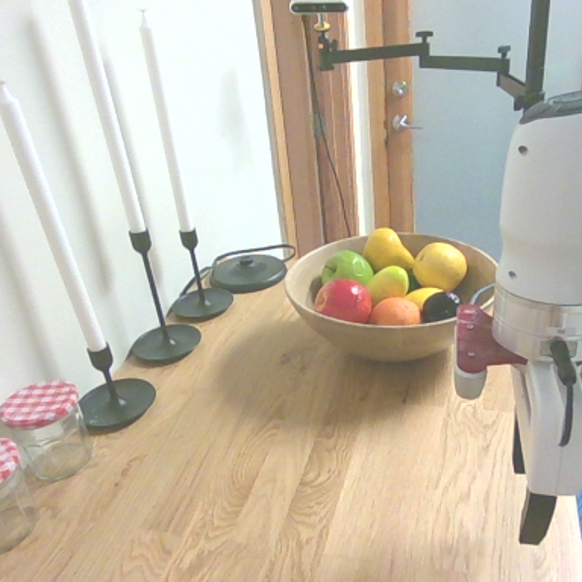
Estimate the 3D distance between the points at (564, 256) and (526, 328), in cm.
5.9
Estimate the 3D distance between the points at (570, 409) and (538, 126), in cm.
17.9
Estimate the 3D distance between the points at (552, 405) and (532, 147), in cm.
16.6
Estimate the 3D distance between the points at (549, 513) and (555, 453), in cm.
10.4
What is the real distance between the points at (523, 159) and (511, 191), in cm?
2.4
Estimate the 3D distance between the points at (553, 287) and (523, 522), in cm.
20.4
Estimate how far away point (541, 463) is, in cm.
40.0
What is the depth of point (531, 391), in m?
0.417
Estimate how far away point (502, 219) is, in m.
0.418
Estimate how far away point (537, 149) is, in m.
0.375
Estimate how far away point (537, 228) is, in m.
0.391
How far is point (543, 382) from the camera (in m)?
0.407
